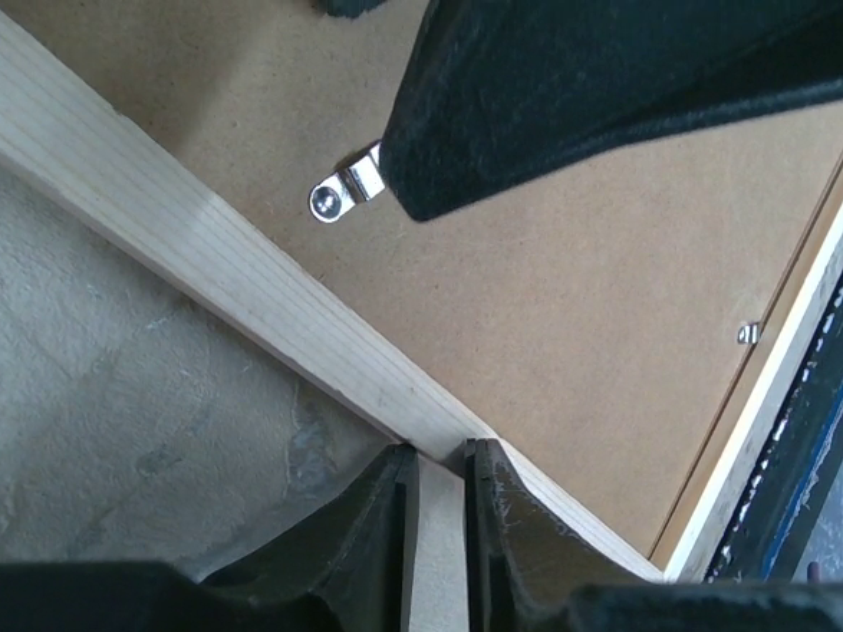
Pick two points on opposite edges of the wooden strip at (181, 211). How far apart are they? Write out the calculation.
Actual span ≈ 1.6 cm
Opposite edges: (144, 263), (202, 183)
Span in the image = sqrt((202 - 144)^2 + (263 - 183)^2) = 99 px
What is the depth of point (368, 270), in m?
0.131
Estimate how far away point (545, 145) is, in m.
0.076
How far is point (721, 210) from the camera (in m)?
0.224
